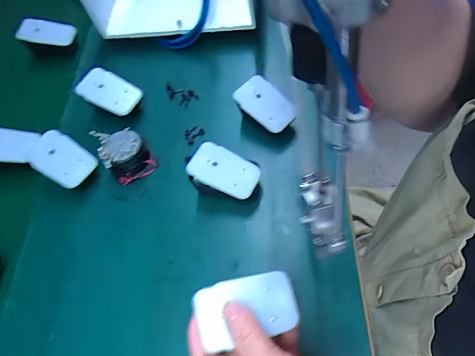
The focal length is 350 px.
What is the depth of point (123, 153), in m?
0.385
